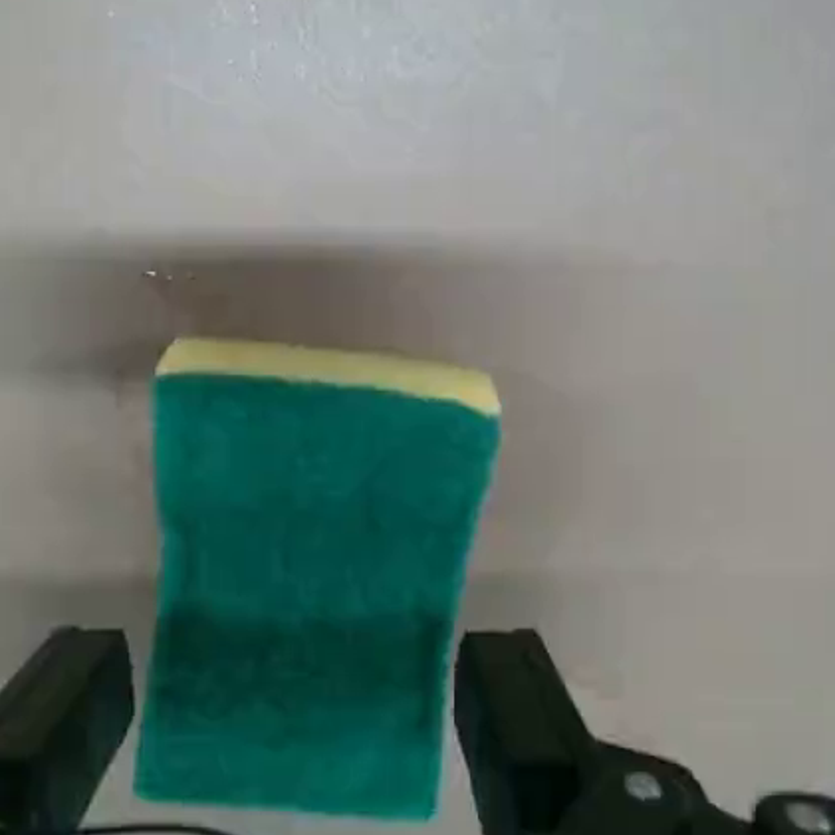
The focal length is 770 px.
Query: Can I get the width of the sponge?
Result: 0.059 m
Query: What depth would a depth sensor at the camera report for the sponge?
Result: 0.145 m
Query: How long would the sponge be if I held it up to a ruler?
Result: 0.100 m
